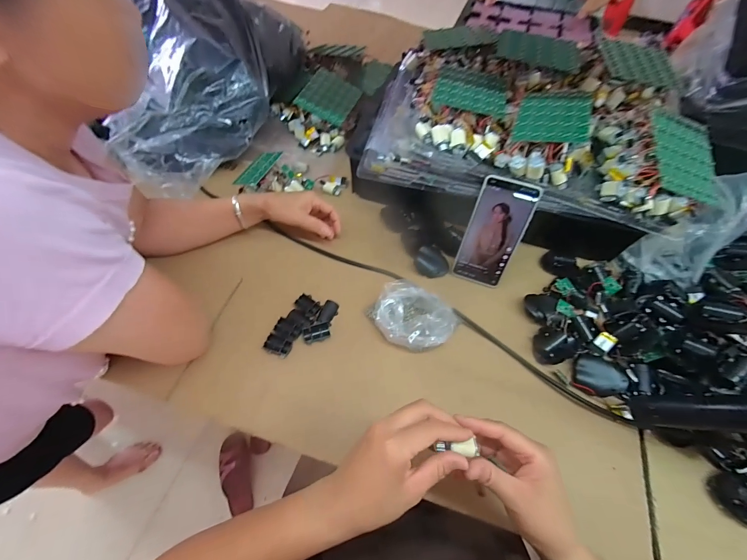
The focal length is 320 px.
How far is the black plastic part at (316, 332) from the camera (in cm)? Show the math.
Edges: (302, 335), (330, 328)
Real size parallel to the image plane ≈ 4.3 cm
Size in the image = √((330 − 302)² + (335 − 328)²) = 29 px
Depth = focal length × real size / size in the image = 320 × 4.3 / 29 = 47.4 cm
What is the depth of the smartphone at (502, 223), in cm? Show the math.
Edges: (515, 179), (478, 283)
Real size parallel to the image plane ≈ 16.5 cm
Size in the image = √((515 − 478)² + (283 − 179)²) = 110 px
Depth = focal length × real size / size in the image = 320 × 16.5 / 110 = 48.0 cm
